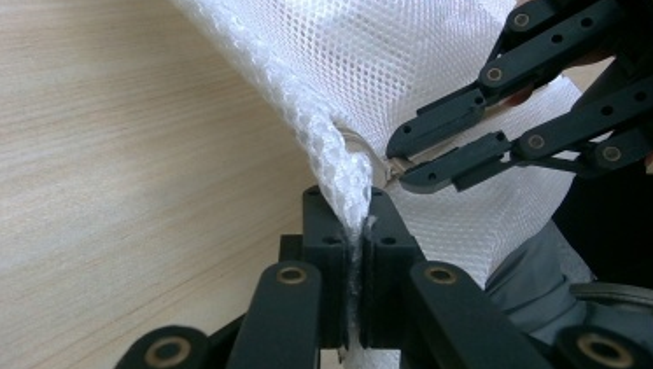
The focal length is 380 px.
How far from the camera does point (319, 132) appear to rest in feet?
0.33

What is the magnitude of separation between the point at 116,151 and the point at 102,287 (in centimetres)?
4.8

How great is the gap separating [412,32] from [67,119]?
17.2 centimetres

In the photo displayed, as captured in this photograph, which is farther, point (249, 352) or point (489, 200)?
point (489, 200)

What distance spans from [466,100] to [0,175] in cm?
16.0

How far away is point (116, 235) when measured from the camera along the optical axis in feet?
0.40

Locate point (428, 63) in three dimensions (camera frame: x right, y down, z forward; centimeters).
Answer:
(5.6, -6.7, 21.4)

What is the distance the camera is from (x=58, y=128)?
125 millimetres

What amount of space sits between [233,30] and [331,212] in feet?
0.22

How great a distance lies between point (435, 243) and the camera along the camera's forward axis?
0.602 feet

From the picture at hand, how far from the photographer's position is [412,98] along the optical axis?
0.684ft

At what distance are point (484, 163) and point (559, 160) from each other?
2.6cm

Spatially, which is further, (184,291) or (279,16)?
(279,16)

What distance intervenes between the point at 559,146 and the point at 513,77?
0.095ft

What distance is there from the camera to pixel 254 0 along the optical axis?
0.19 m

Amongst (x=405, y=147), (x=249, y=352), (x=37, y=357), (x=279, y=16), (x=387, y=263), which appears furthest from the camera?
(x=279, y=16)

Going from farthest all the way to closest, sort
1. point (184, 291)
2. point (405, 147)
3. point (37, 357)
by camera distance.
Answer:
point (405, 147)
point (184, 291)
point (37, 357)

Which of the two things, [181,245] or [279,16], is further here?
[279,16]

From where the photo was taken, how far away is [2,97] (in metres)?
0.12

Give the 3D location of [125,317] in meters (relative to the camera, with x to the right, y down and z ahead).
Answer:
(-0.064, 0.042, 0.116)

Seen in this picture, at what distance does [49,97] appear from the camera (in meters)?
0.13

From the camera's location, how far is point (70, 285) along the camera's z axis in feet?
0.36

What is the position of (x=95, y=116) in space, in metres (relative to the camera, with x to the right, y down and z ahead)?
(-0.083, -0.025, 0.133)
